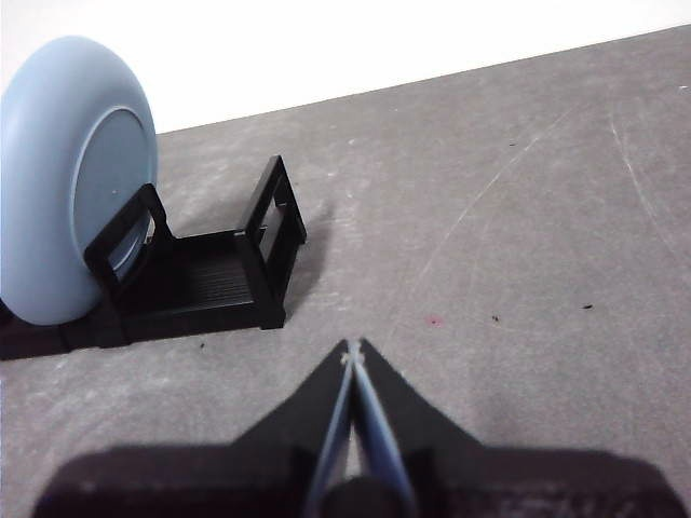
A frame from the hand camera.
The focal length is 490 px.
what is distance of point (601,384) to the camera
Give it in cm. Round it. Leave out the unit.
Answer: 24
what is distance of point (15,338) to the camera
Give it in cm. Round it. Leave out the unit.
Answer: 36
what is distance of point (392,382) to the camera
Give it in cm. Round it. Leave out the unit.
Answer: 10
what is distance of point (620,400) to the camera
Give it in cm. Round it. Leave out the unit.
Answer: 24
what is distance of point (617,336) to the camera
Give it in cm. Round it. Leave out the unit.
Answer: 27
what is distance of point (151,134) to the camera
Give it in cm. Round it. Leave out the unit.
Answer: 40
